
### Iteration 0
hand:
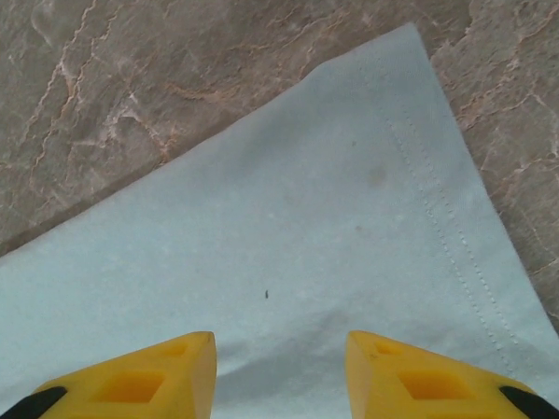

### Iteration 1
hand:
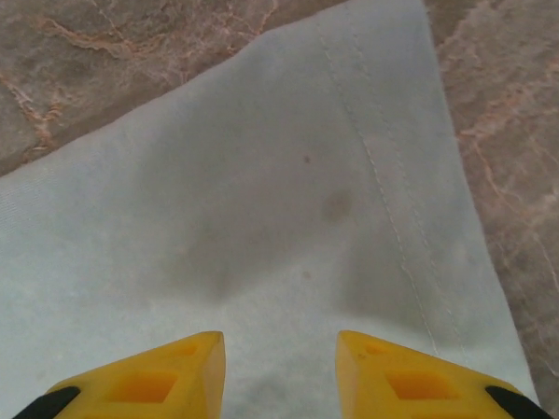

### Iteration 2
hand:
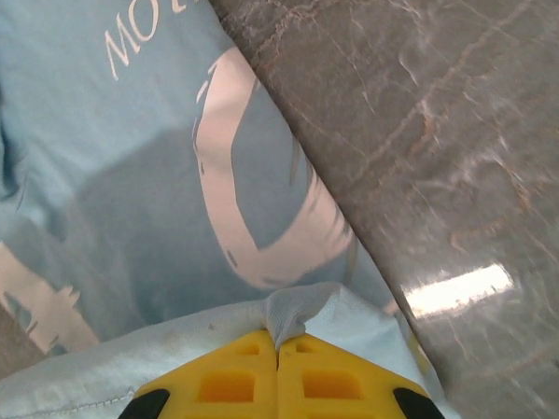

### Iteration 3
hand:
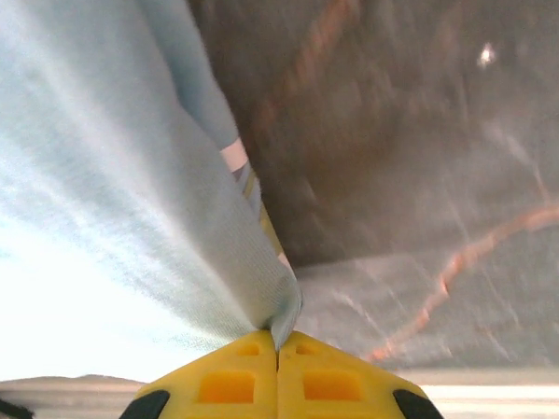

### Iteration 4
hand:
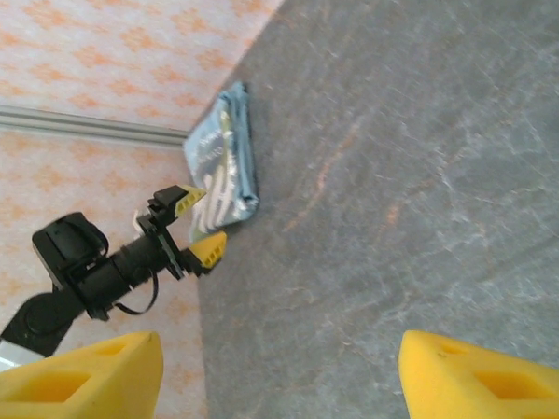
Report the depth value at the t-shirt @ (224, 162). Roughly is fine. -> 0.61 m, roughly.
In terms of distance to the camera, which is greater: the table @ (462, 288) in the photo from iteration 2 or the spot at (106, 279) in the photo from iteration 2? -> The farther one is the spot at (106, 279) in the photo from iteration 2.
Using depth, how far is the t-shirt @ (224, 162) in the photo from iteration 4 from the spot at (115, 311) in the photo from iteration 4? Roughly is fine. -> My estimate is 0.39 m.
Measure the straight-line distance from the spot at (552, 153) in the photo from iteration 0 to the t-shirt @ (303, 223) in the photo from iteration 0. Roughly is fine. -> Estimated: 0.10 m.
